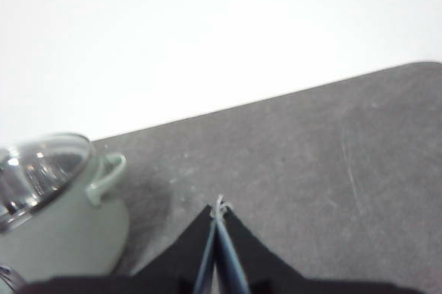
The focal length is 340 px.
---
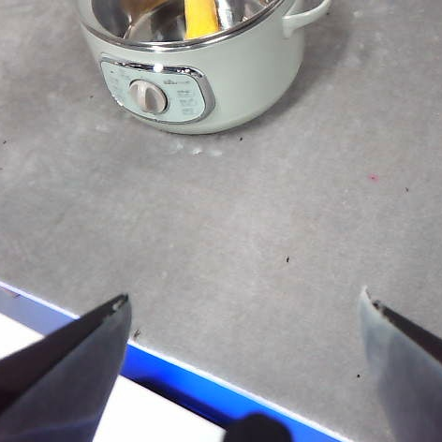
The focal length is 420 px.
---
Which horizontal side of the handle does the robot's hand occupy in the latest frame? Left
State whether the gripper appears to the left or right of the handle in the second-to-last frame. Right
